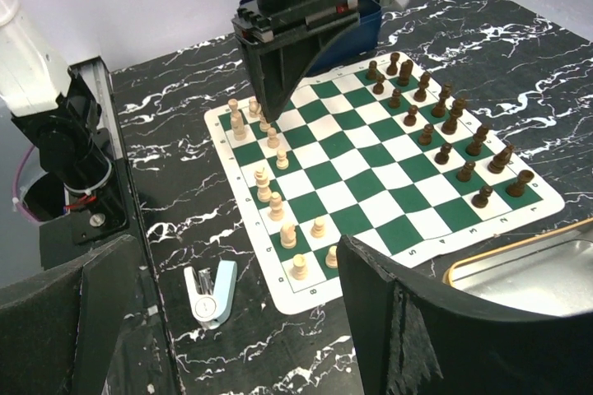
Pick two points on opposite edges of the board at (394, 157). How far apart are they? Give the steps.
True size ≈ 32.6 cm
Opposite edges: (242, 216), (478, 126)
Apparent size = √((478 - 242)² + (216 - 126)²) = 253 px
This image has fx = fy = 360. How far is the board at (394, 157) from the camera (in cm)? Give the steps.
Depth = focal length × true size / apparent size = 360 × 32.6 / 253 = 46.4 cm
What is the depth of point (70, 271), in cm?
9.7
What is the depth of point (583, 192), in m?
0.388
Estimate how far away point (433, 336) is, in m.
0.071
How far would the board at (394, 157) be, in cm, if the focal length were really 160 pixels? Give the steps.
Depth = focal length × true size / apparent size = 160 × 32.6 / 253 = 20.6 cm
